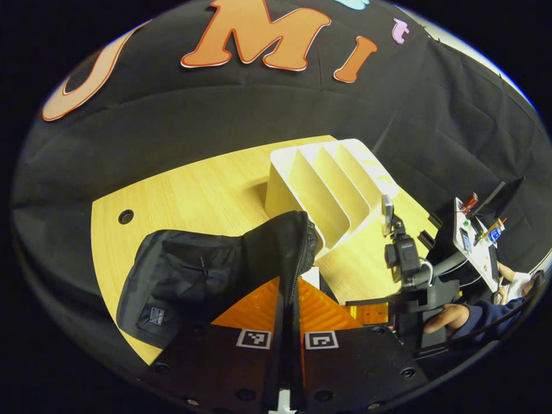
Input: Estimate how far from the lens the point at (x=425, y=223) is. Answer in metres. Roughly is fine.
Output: Maybe 0.58 metres.
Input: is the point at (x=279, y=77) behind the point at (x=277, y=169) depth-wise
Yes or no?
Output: yes
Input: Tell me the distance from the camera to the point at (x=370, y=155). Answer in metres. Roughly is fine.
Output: The point at (x=370, y=155) sits about 0.50 metres away.
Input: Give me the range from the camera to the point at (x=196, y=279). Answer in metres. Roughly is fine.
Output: 0.30 metres or so.
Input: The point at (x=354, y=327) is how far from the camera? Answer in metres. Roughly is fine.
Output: Maybe 0.07 metres.
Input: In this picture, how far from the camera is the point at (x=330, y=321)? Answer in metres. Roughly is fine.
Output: Roughly 0.08 metres.
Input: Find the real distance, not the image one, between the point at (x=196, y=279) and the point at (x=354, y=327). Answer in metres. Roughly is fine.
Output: Just about 0.31 metres.
